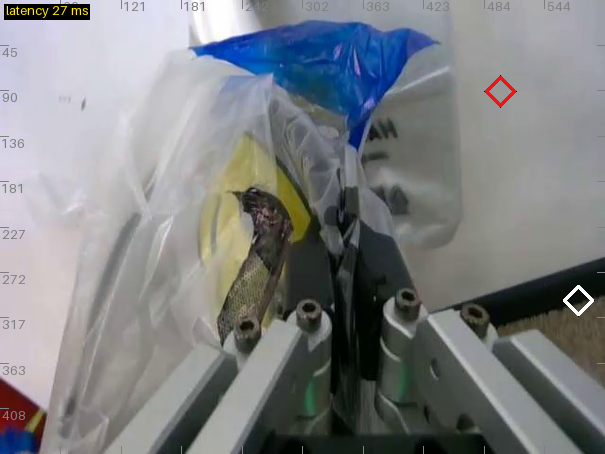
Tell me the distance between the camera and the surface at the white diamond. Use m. approximately 0.414m
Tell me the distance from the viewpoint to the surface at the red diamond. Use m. approximately 0.305m
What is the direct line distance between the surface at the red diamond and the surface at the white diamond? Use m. approximately 0.273m
